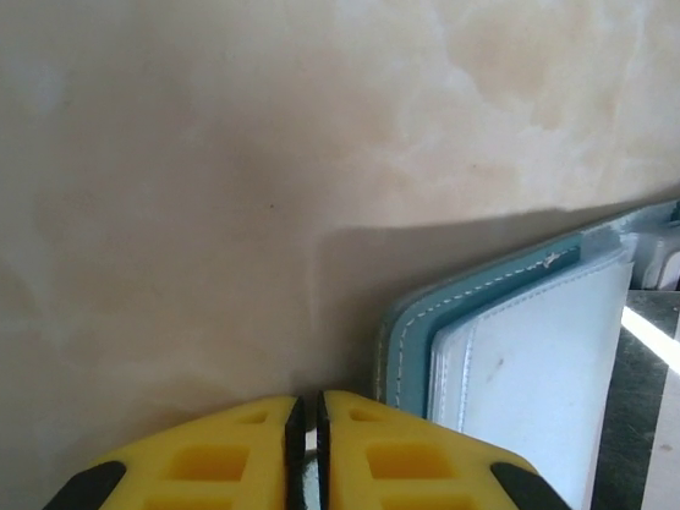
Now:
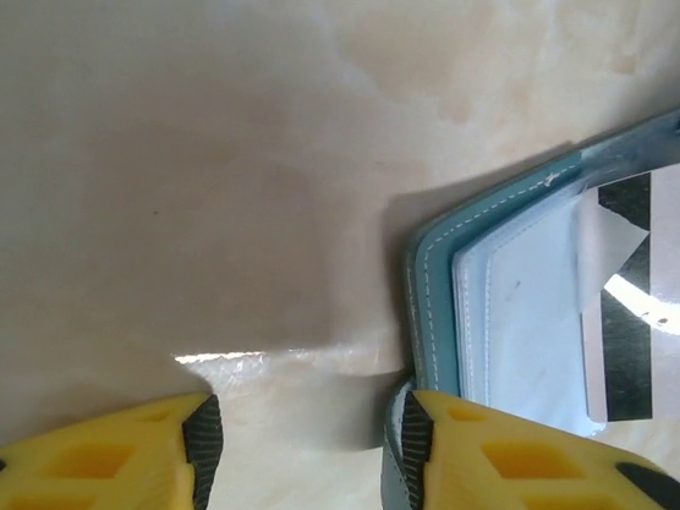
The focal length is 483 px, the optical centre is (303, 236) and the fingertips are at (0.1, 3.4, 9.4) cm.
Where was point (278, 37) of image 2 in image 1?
[395, 36]
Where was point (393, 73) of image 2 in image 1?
[493, 78]
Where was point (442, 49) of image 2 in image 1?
[539, 56]
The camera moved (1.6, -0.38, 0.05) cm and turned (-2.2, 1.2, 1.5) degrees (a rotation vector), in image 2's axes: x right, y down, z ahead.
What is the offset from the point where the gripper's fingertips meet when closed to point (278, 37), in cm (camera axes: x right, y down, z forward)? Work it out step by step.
In image 1: (395, 36)
Lens distortion: small
Without the rotation = (395, 36) rotated by (2.2, -1.2, -1.5) degrees = (380, 12)
Shift in x = 380 − 278 = 102 px
Pixels from centre = 380 − 303 = 77 px
Depth = (focal length × move right − pixels from centre × move ahead) / shift = (483 × 1.6 − 77 × 0.05) / 102 = (772.8 − 3.85) / 102 = 768.95 / 102 = 7.5 cm
Right of the camera = (x − centre x) × depth / focal length = (278 − 303) × 7.5 / 483 = -0.4 cm
Down from the camera = (y − centre y) × depth / focal length = (37 − 236) × 7.5 / 483 = -3.1 cm
Offset = (right, down, depth) − fingertips = (-0.4, -3.1, 7.5) − (0.1, 3.4, 9.4) = (-0.5, -6.5, -1.9) cm
If I closed now, would that point be between the fingertips? no
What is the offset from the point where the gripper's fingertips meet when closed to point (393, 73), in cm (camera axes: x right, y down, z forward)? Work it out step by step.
In image 1: (493, 78)
Lens distortion: small
Without the rotation = (493, 78) rotated by (2.2, -1.2, -1.5) degrees = (479, 54)
Shift in x = 479 − 393 = 86 px
Pixels from centre = 479 − 303 = 176 px
Depth = (focal length × move right − pixels from centre × move ahead) / shift = (483 × 1.6 − 176 × 0.05) / 86 = (772.8 − 8.8) / 86 = 764 / 86 = 8.9 cm
Right of the camera = (x − centre x) × depth / focal length = (393 − 303) × 8.9 / 483 = 1.7 cm
Down from the camera = (y − centre y) × depth / focal length = (73 − 236) × 8.9 / 483 = -3.0 cm
Offset = (right, down, depth) − fingertips = (1.7, -3.0, 8.9) − (0.1, 3.4, 9.4) = (1.6, -6.4, -0.5) cm
If I closed now, would that point be between the fingertips? no
